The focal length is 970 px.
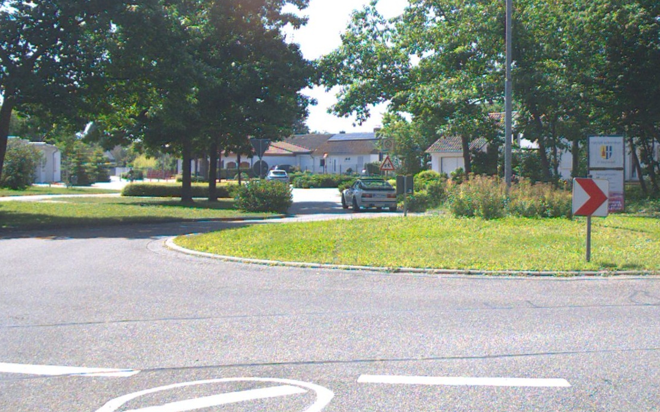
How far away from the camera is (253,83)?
41650mm

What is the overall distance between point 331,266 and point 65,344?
547 cm

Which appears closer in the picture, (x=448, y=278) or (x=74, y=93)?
(x=448, y=278)

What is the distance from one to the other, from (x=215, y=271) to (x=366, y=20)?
105 ft

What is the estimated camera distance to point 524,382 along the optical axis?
6698mm

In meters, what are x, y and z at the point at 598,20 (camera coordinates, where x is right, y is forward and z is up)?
(9.44, 33.32, 6.25)

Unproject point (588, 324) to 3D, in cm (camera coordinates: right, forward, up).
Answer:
(244, 904, -107)

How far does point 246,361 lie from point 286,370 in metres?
0.59

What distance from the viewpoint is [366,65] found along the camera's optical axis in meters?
41.0

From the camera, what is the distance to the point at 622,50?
37156 mm

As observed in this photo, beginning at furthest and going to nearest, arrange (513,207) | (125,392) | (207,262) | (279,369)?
(513,207) → (207,262) → (279,369) → (125,392)

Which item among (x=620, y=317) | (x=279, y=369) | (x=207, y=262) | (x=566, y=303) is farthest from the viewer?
(x=207, y=262)

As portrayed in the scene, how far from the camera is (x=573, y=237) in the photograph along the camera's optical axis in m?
16.0

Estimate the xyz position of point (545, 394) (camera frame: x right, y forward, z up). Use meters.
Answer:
(1.43, 6.36, -1.20)

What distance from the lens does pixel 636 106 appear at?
120 feet

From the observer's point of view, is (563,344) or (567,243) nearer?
(563,344)

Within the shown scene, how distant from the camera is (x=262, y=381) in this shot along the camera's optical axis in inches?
269

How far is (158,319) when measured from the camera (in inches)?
385

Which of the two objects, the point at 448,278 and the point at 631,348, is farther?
the point at 448,278

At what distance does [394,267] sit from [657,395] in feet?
22.6

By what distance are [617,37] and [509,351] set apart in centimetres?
3058

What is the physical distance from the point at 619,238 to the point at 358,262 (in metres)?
5.18

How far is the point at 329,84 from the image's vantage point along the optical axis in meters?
42.2
